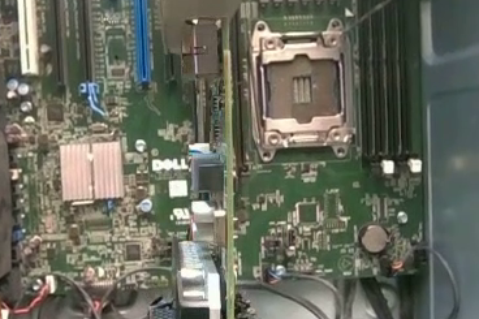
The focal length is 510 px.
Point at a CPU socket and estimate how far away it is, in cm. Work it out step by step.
Location: (301, 69)
Edges: (298, 33), (304, 146)
Apparent size = sqrt((304 - 298)^2 + (146 - 33)^2) = 113 px
Actual size ≈ 8.3 cm
Depth = focal length * actual size / apparent size = 510 * 8.3 / 113 = 37.5 cm
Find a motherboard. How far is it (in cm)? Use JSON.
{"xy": [109, 126], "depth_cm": 37.7}
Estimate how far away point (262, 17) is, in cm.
37.6
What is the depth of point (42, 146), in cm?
37.5
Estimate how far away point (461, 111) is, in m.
0.336
